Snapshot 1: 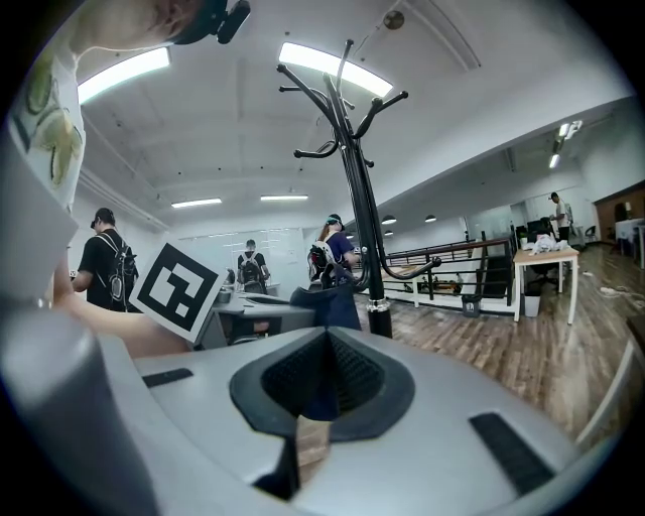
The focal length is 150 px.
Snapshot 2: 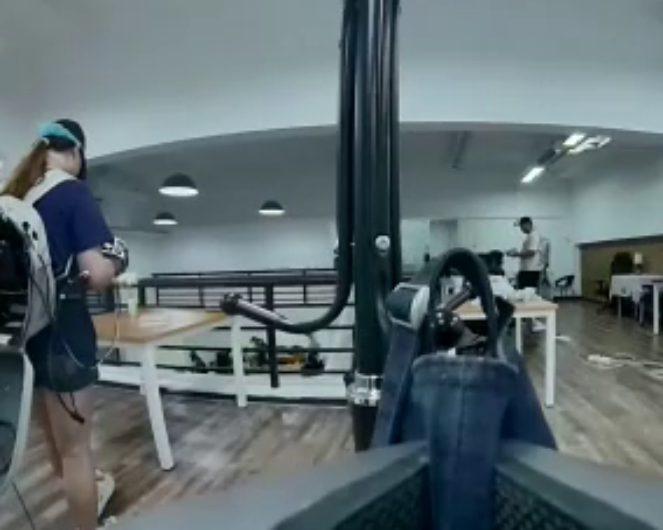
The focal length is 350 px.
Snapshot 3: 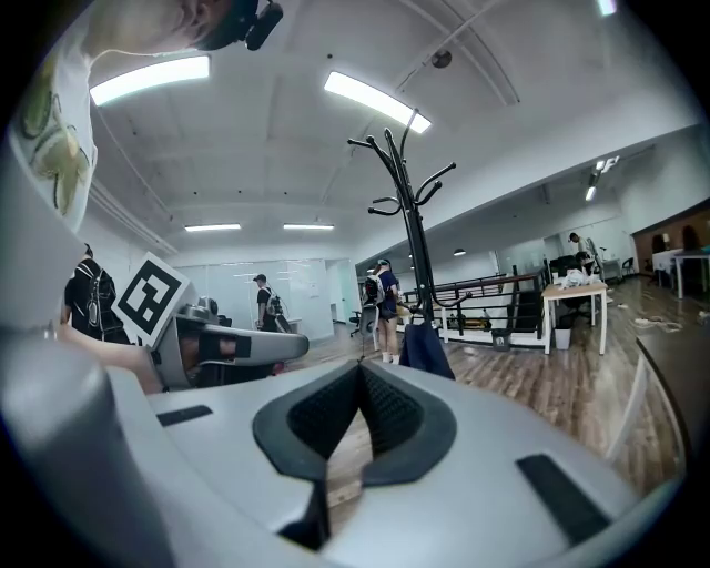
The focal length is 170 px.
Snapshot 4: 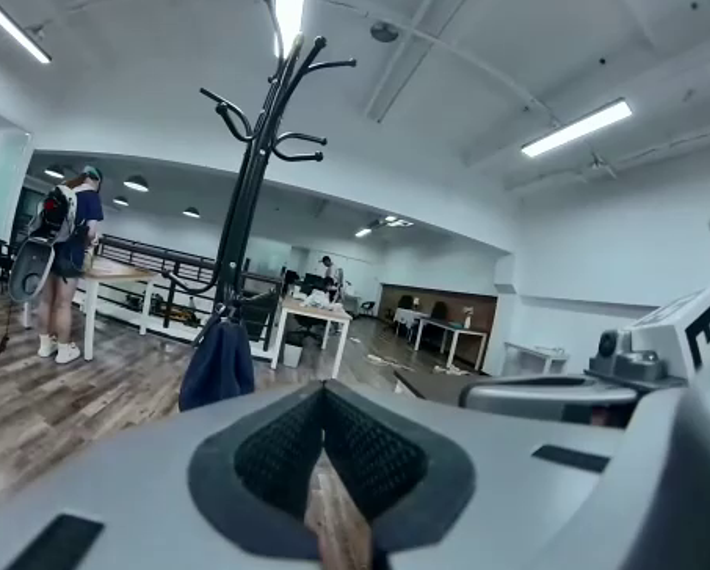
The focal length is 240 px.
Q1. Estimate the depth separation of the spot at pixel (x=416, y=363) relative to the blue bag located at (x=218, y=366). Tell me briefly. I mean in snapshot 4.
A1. That's about 3.50 m.

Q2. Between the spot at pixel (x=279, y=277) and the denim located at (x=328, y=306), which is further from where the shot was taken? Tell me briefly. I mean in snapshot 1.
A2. The more distant is the spot at pixel (x=279, y=277).

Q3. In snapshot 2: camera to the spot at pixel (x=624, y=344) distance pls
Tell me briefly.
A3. Estimated at 2.84 m.

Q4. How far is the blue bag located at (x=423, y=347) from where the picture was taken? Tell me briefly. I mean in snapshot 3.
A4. I'd estimate 0.37 m.

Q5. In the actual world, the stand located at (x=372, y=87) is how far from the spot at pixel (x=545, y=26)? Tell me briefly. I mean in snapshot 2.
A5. Close to 2.92 m.

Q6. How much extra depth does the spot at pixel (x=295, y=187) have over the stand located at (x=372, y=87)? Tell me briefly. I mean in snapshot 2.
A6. Depth difference is 4.21 m.

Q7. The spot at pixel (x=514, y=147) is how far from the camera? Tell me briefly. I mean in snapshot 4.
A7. Roughly 2.59 m.

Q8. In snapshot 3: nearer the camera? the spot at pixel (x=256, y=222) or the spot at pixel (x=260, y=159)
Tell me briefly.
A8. The spot at pixel (x=260, y=159) sits closer.

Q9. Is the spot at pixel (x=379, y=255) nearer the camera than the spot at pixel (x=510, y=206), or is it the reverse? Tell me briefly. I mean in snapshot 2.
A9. The spot at pixel (x=379, y=255) is nearer.

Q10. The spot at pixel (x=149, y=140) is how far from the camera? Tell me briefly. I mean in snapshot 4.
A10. Around 1.92 m.

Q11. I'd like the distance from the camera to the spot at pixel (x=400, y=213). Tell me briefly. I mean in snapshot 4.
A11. About 2.87 m from the camera.

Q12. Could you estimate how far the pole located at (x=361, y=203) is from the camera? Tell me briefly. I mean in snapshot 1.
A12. The depth is 0.32 m.

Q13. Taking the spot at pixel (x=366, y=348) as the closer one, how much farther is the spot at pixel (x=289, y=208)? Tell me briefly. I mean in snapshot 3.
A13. Around 0.85 m, I think.

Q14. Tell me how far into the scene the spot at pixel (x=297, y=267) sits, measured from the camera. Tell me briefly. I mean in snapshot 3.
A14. Somewhere near 4.67 m.

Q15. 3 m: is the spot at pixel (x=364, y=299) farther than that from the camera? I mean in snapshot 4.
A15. yes

